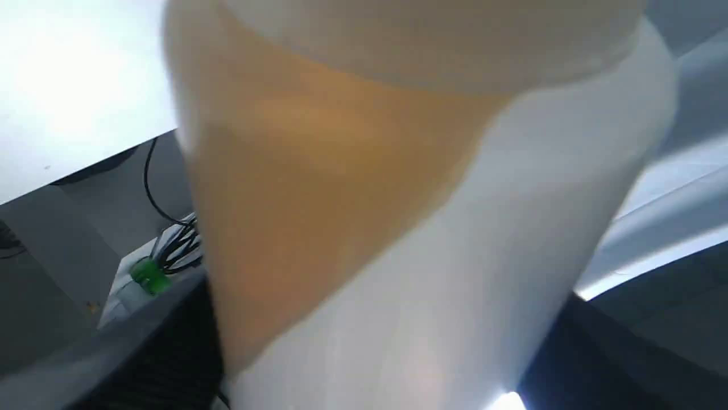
(1) Depth comparison between the spot at (x=595, y=370) and the spot at (x=42, y=17): which is farther?
Solution: spot at (x=42, y=17)
(2) Between the spot at (x=126, y=72) and the spot at (x=535, y=388), which is at greater depth?
Solution: spot at (x=126, y=72)
(3) i need the depth for the spot at (x=28, y=107)
Measure in centimeters. Just the number.
Solution: 35.6
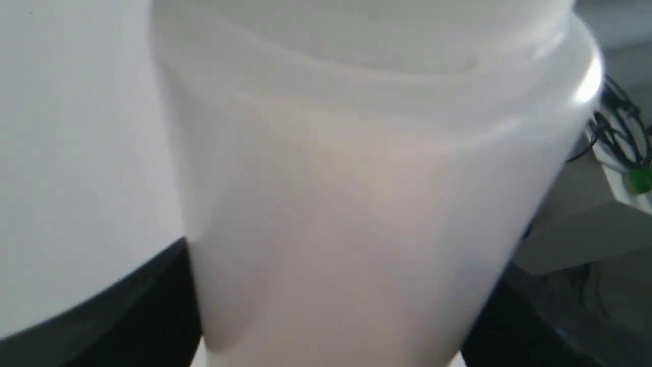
(4) Depth comparison between the spot at (x=47, y=215) and the spot at (x=638, y=156): which is farther?
Solution: spot at (x=638, y=156)
(5) Between the spot at (x=616, y=162) and the spot at (x=163, y=270), which is at greater depth?
Solution: spot at (x=616, y=162)
(6) i need the depth for the spot at (x=107, y=277)
Measure in centimeters. Just the number.
Solution: 25.6
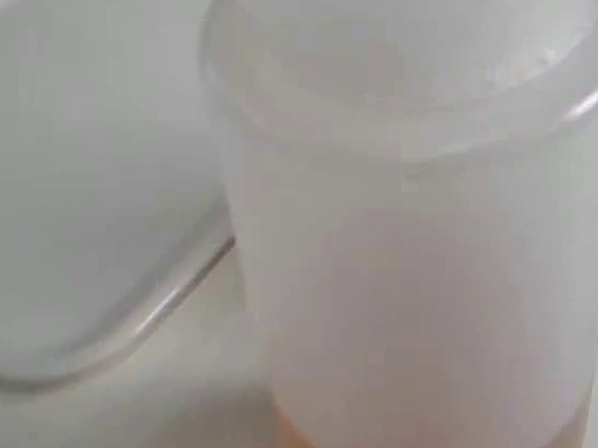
(7) Depth comparison between the spot at (x=435, y=332) and the spot at (x=551, y=7): which is farther?
Solution: spot at (x=435, y=332)
(8) Between the spot at (x=68, y=162) and the spot at (x=502, y=77), which is at greater depth?
Solution: spot at (x=68, y=162)
(9) i need the depth for the bottle at (x=417, y=302)
Measure in centimeters. Just the number.
Solution: 15.1
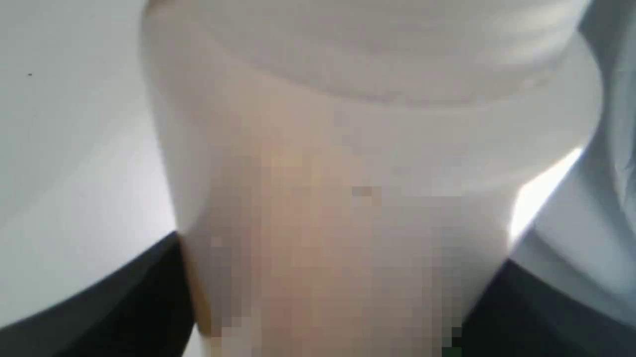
(10) Between the spot at (x=55, y=331) and the spot at (x=472, y=337), which is at greater depth?
Solution: spot at (x=472, y=337)
(11) i need the depth for the spot at (x=112, y=168)
Measure in centimeters. Just the number.
Solution: 25.9
